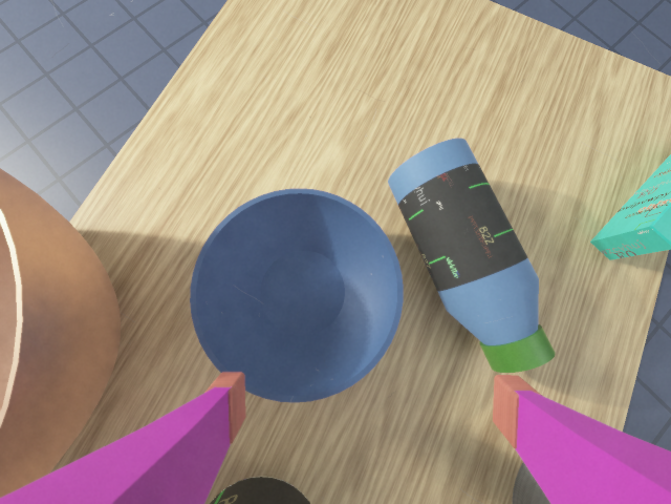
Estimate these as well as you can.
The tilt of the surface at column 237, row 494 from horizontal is 90 deg.
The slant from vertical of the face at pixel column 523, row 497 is 8 deg.
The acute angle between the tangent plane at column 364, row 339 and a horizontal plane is 52 deg.
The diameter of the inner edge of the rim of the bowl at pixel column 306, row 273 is 0.097 m.
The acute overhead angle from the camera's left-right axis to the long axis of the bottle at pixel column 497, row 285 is 68 deg.
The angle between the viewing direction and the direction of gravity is 11 deg.
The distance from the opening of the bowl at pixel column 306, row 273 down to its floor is 0.030 m.
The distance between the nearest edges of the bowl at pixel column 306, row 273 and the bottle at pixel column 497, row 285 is 0.018 m.
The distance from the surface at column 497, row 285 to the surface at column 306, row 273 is 0.099 m.
